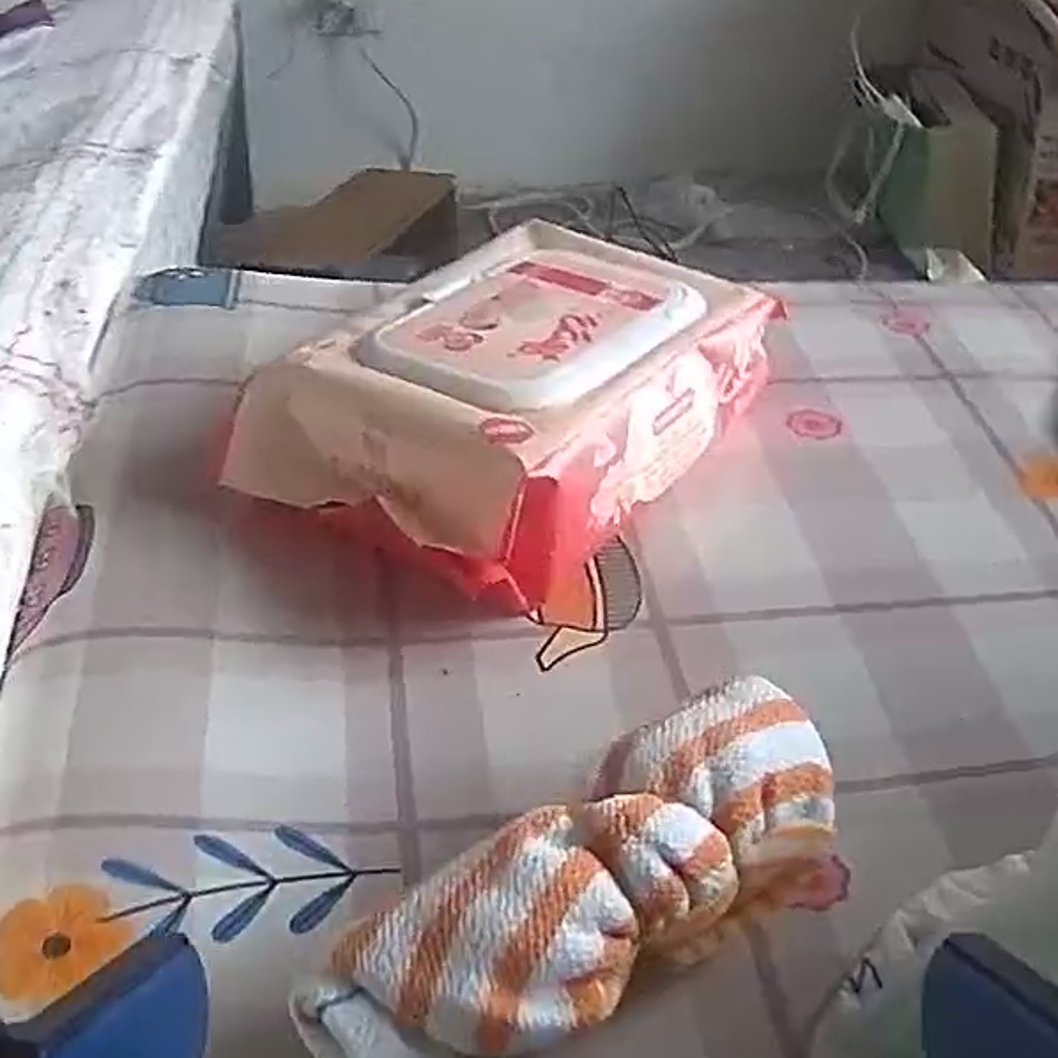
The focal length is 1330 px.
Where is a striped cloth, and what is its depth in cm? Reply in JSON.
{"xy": [713, 814], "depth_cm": 28.7}
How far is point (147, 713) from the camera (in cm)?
35.0
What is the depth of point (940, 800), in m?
0.346
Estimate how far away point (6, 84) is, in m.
0.726
